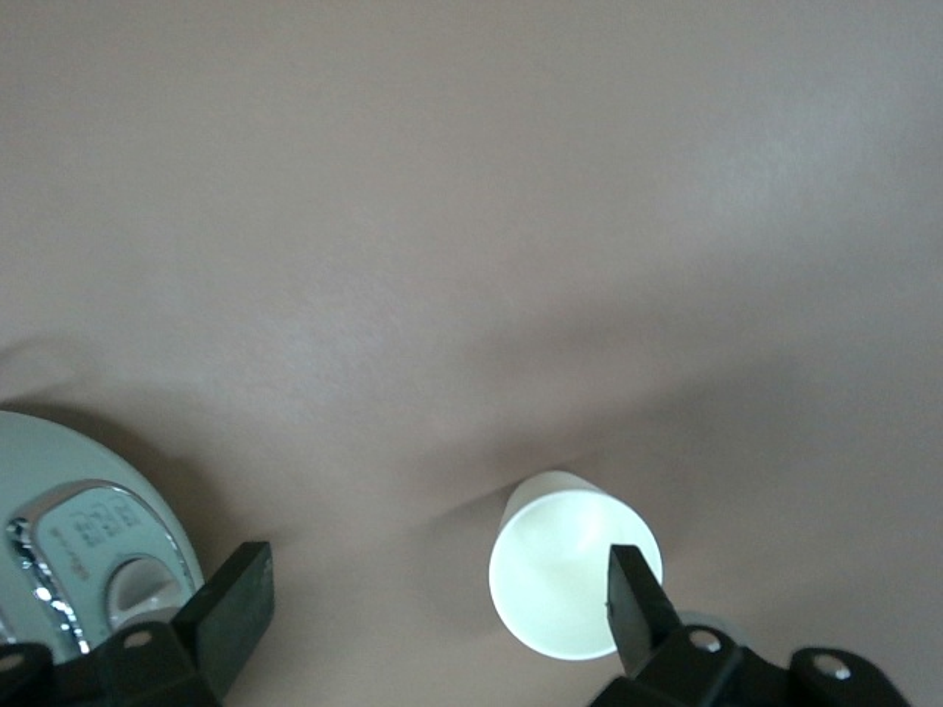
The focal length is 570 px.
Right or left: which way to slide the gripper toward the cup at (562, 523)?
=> right
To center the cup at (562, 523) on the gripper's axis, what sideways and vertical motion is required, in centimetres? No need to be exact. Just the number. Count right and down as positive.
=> 6, 5
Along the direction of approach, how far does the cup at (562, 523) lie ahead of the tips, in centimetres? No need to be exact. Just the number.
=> 17
